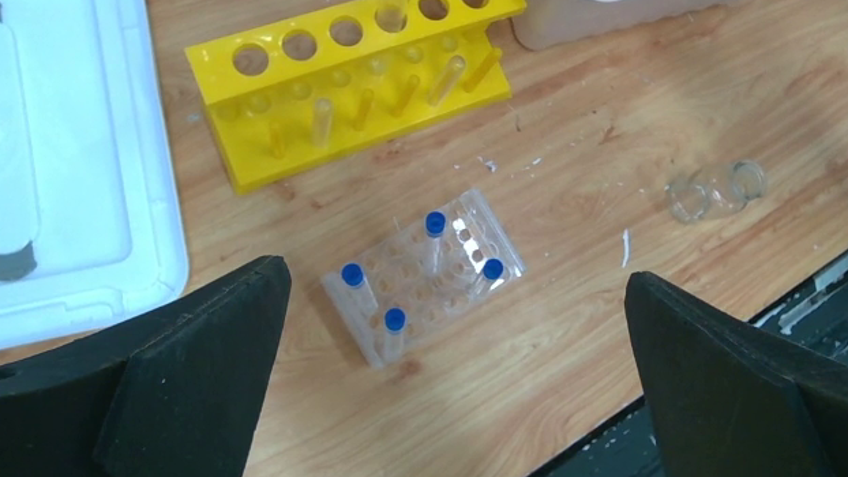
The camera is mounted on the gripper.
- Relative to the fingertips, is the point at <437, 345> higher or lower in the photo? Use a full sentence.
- The point at <437, 345> is lower in the photo.
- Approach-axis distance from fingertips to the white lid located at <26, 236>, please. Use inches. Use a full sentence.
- The remaining forward travel before the fingers are even with the white lid located at <26, 236> is 5.7 inches.
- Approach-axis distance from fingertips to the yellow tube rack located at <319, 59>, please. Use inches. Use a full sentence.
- The remaining forward travel before the fingers are even with the yellow tube rack located at <319, 59> is 8.9 inches.
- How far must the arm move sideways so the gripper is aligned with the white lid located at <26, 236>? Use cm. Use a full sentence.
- With respect to the gripper tips, the lateral displacement of the white lid located at <26, 236> is 29.0 centimetres left.
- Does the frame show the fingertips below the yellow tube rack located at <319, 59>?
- Yes.
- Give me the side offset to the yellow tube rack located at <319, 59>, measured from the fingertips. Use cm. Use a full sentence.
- The left-right offset of the yellow tube rack located at <319, 59> with respect to the end effector is 9.0 centimetres left.
